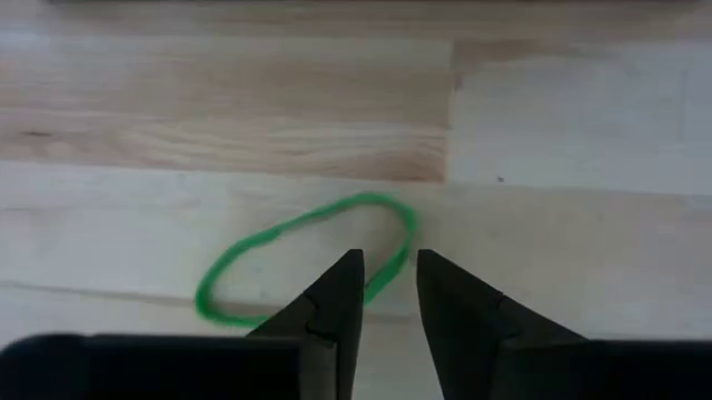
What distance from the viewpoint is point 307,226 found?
0.389 feet

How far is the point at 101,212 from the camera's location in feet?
0.410

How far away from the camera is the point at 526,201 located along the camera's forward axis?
112mm

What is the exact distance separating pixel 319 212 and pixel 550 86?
0.081 m

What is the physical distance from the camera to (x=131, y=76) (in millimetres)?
120

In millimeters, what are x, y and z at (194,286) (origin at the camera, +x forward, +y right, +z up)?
(124, -56, -29)

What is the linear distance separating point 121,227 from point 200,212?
30 mm

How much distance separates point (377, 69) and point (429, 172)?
3.6 centimetres

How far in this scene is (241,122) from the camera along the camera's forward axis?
118 mm

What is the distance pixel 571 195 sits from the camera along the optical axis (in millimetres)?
110

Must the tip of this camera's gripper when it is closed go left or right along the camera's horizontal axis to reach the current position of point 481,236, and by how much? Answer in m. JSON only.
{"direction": "right", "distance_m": 0.029}

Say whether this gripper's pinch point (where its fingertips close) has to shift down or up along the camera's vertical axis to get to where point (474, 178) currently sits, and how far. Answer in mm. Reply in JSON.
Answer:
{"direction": "up", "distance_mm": 26}

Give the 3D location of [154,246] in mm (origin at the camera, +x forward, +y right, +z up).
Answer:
(124, -70, -15)

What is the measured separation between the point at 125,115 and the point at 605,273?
0.164 meters

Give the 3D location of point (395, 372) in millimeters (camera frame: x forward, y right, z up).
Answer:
(120, 13, -57)

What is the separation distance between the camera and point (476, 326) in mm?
64

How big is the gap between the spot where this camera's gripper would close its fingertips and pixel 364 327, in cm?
2.6

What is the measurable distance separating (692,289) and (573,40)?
8.4 centimetres

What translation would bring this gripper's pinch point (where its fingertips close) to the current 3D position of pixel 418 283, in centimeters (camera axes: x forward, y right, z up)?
(-0.9, 0.7, -0.4)

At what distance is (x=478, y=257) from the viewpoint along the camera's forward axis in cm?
11.4

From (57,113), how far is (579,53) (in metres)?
0.171

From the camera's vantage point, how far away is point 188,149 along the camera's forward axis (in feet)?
0.394
